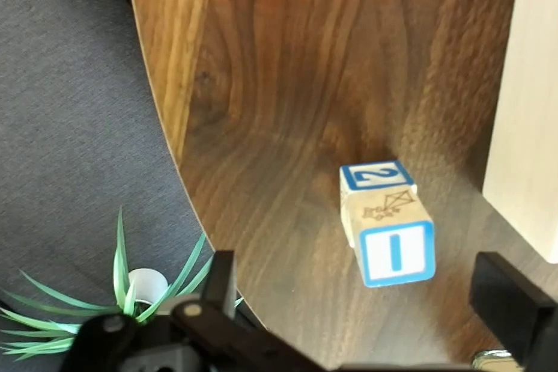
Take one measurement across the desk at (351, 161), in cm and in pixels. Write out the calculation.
Physical span ≈ 15.7 cm
Edge pixels: (199, 219), (494, 108)
Apparent span = sqrt((494 - 199)^2 + (219 - 108)^2) = 315 px
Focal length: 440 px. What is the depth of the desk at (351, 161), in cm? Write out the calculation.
Depth = focal length * physical span / apparent span = 440 * 15.7 / 315 = 21.9 cm
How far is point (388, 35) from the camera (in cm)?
19.3
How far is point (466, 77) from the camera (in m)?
0.204
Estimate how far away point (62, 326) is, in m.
0.802
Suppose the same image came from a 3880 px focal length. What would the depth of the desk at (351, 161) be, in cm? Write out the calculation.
Depth = focal length * physical span / apparent span = 3880 * 15.7 / 315 = 193.4 cm
